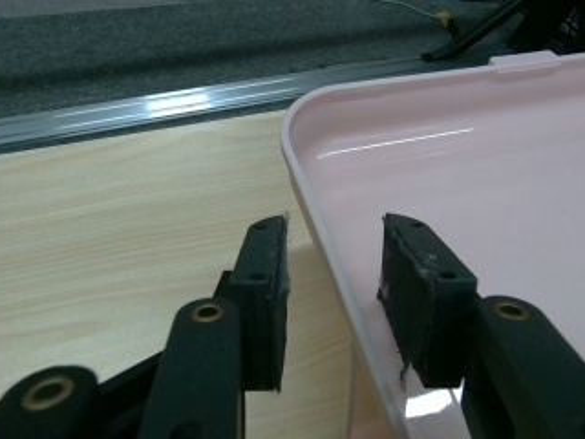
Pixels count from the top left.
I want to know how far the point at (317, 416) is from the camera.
Approximately 7.1 inches.
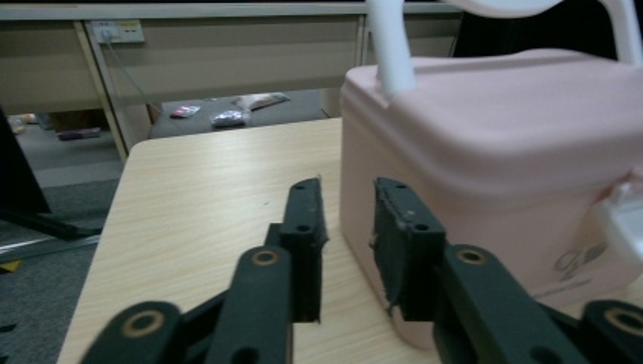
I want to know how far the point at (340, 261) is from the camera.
Approximately 11.0 inches.
